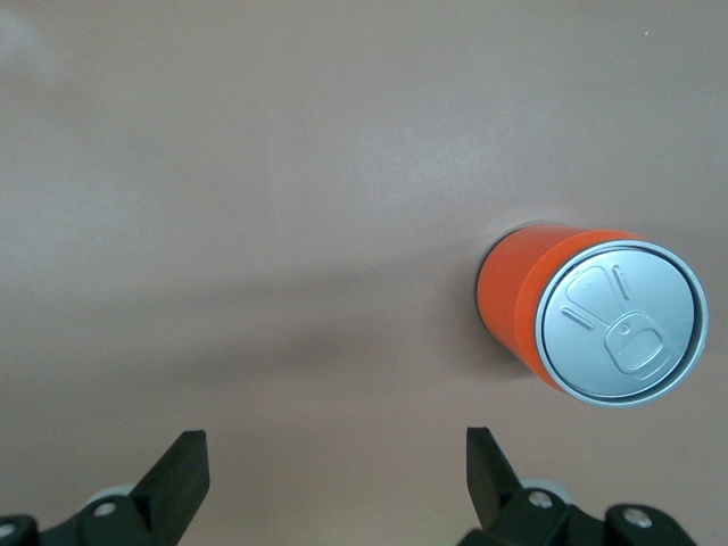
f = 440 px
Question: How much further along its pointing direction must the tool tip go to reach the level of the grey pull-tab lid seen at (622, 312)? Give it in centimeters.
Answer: The grey pull-tab lid seen at (622, 312): 25.3 cm.

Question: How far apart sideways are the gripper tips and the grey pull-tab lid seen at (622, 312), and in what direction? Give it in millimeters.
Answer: 258 mm right to line up with the grey pull-tab lid seen at (622, 312).

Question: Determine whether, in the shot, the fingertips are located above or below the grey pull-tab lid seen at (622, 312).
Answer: In the shot, the fingertips are below the grey pull-tab lid seen at (622, 312).

